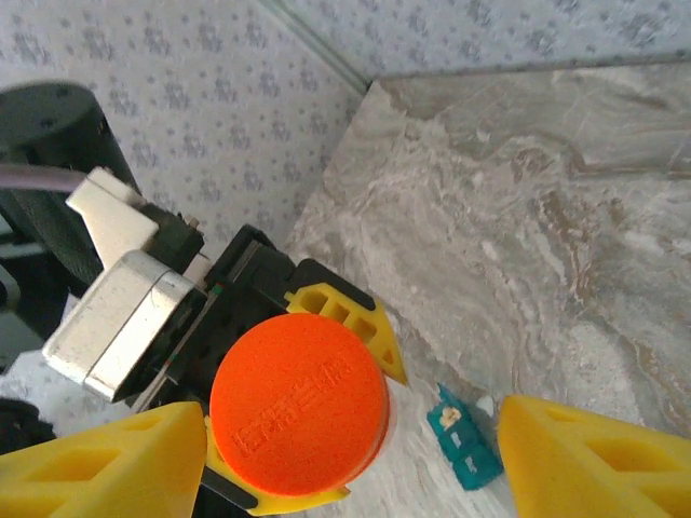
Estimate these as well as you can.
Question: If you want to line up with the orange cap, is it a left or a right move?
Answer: left

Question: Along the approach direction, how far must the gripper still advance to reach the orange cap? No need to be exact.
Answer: 2cm

